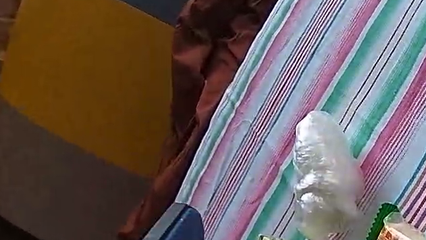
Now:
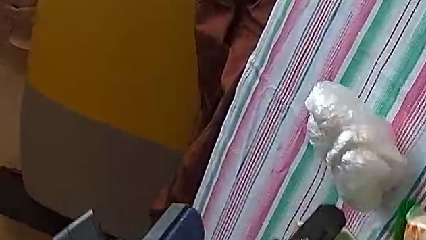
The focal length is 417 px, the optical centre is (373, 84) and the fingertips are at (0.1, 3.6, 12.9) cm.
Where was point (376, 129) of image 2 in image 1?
[350, 165]
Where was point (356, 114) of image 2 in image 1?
[337, 146]
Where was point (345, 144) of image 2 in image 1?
[324, 174]
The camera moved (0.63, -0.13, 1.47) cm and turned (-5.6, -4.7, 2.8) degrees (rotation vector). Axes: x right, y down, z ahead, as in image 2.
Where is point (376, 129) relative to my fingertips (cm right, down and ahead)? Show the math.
Match in image 1: (350, 165)
Lens distortion: small
With the camera's turn undone = (350, 165) rotated by (5.6, 4.7, -2.8) degrees = (387, 123)
Parallax in x = 387 - 376 = 11 px
Pixels from centre = 387 - 373 = 14 px
Depth = (focal length * move right - pixels from centre * move ahead) / parallax = (417 * 0.63 - 14 * 1.47) / 11 = (262.71 - 20.58) / 11 = 242.13 / 11 = 22.0 cm
Right of the camera = (x - centre x) * depth / focal length = (376 - 373) * 22.0 / 417 = 0.2 cm
Down from the camera = (y - centre y) * depth / focal length = (129 - 84) * 22.0 / 417 = 2.4 cm
From the fingertips = (right, down, depth) - fingertips = (0.2, 2.4, 22.0) - (0.1, 3.6, 12.9) = (0.1, -1.2, 9.1) cm
Between the fingers? no
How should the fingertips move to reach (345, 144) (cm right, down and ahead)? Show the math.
Match in image 1: (324, 174)
Lens distortion: too large to triangulate
Depth by eye ≈ 21.7 cm
Right of the camera = (x - centre x) * depth / focal length = (345 - 373) * 21.7 / 417 = -1.5 cm
Down from the camera = (y - centre y) * depth / focal length = (144 - 84) * 21.7 / 417 = 3.1 cm
From the fingertips = (right, down, depth) - fingertips = (-1.5, 3.1, 21.7) - (0.1, 3.6, 12.9) = (-1.6, -0.5, 8.8) cm
Between the fingers? no
